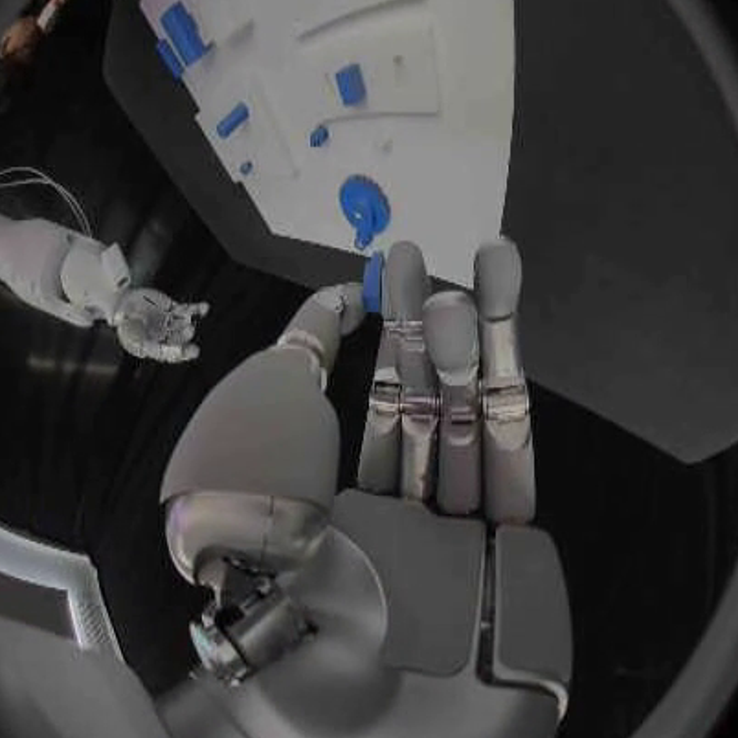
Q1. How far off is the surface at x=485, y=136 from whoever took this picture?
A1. approx. 13.7 cm

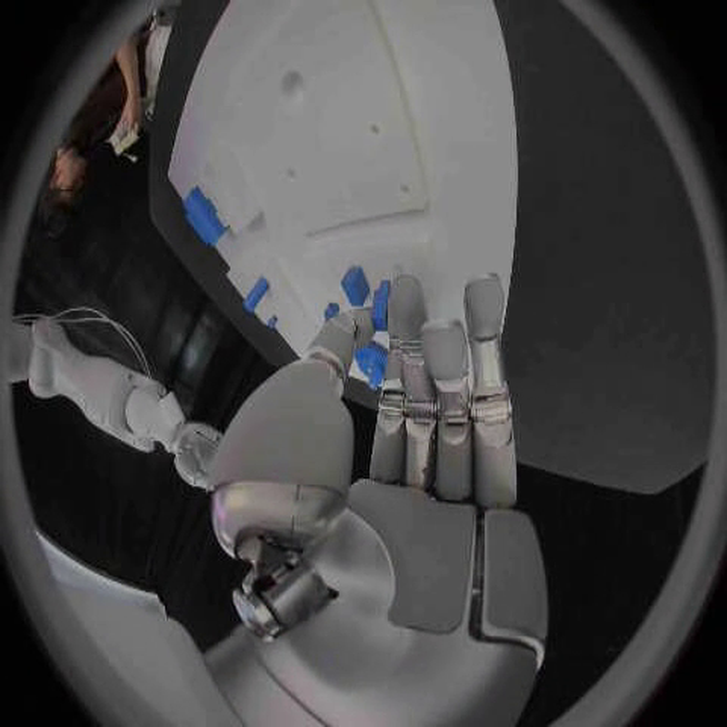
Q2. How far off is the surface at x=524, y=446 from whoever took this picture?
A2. approx. 26.9 cm

